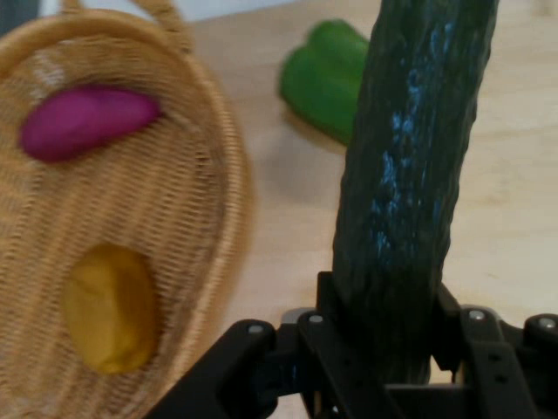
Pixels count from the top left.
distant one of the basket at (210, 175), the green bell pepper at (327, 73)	basket
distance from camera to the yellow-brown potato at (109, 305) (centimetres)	37
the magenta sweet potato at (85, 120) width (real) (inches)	2
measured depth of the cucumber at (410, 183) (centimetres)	14
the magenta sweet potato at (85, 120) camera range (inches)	15
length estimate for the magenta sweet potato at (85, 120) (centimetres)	10
